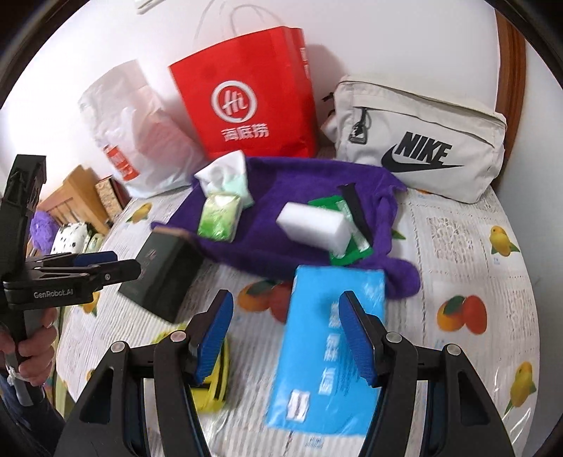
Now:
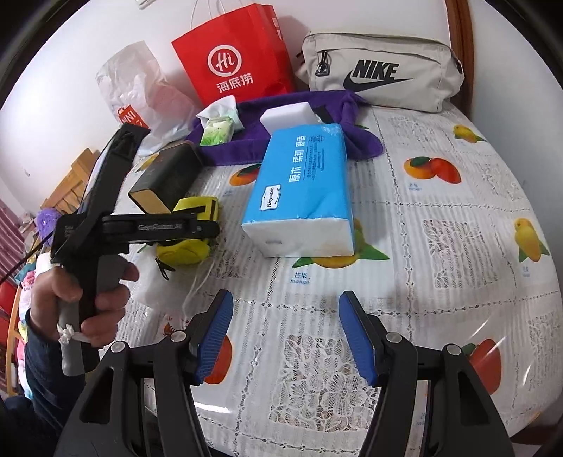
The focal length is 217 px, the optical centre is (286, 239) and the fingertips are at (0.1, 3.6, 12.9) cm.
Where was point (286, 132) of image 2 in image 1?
[315, 278]
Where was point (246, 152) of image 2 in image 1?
[259, 267]
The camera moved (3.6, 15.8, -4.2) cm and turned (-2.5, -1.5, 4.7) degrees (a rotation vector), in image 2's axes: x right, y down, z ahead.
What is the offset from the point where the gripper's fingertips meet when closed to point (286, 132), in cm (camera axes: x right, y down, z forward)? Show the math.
Same point in image 1: (315, 278)
Lens distortion: too large to triangulate
Depth ~ 24.1 cm
Right of the camera ~ 0.1 cm
Down from the camera ~ -13.0 cm
Offset = (right, down, depth) - fingertips = (0.1, -13.0, 24.1) - (0.1, 3.6, 12.9) = (0.0, -16.6, 11.2) cm
Would the fingertips close on that exact spot? no
